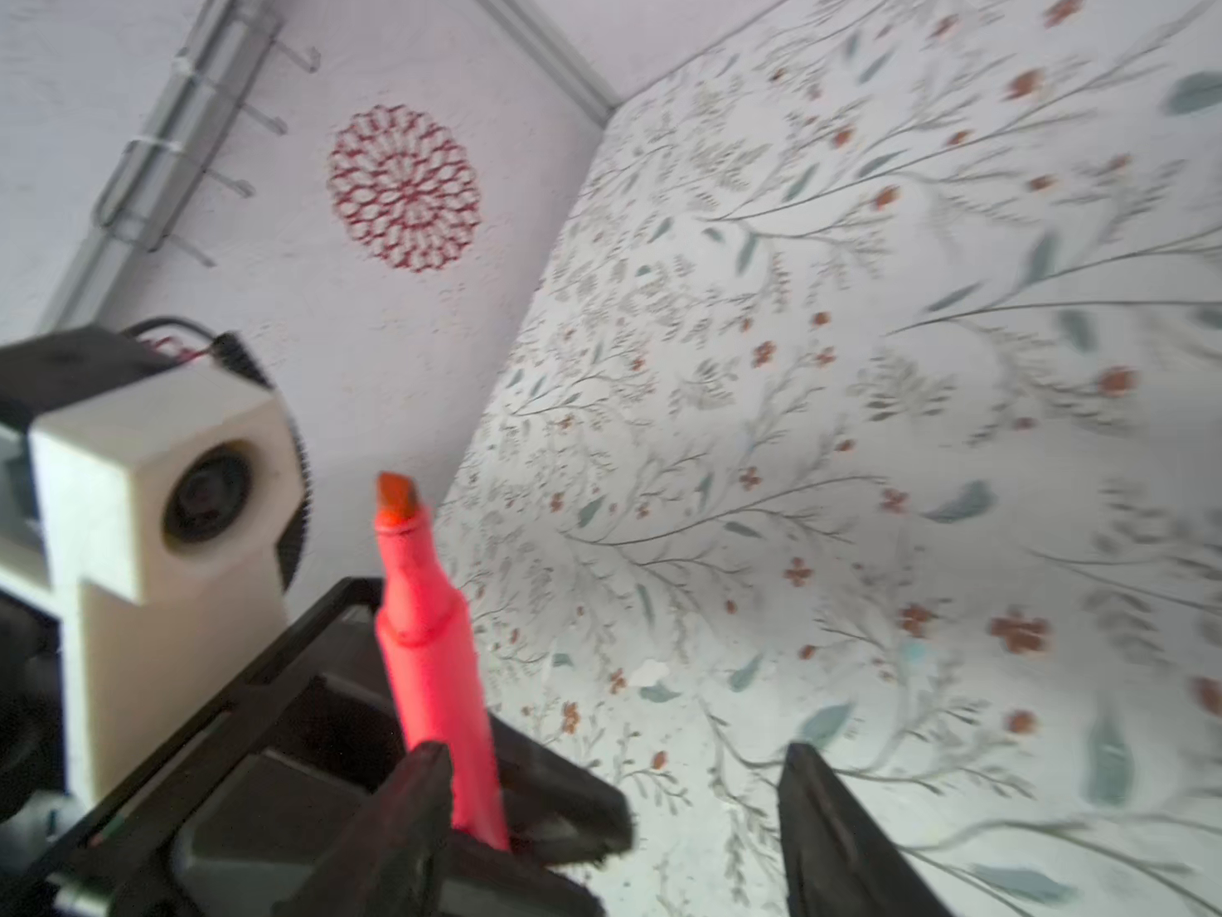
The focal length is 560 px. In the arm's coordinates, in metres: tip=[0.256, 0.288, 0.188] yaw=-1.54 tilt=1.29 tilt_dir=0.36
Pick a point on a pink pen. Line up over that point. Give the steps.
Pink pen: pixel (424, 618)
Spot straight below the gripper: (992, 847)
Error right in the picture ≈ -0.006 m
Error up in the picture ≈ 0.018 m
Picture right, in the arm's axes = (cos(yaw), sin(yaw)) = (cos(-1.54), sin(-1.54)) = (0.031, -1.000)
Picture up, in the arm's axes = (-sin(yaw), cos(yaw)) = (1.000, 0.031)
Move = error right * picture right + error up * picture up = -0.006 * (0.031, -1.000) + 0.018 * (1.000, 0.031) = (0.018, 0.007) m
Goal = tip + move = (0.256, 0.288) + (0.018, 0.007) = (0.274, 0.295) m
Distance to move = sqrt(0.018^2 + 0.007^2) = 0.019 m
Lined up already (within 0.02 m)? 0.019 < 0.02, so yes
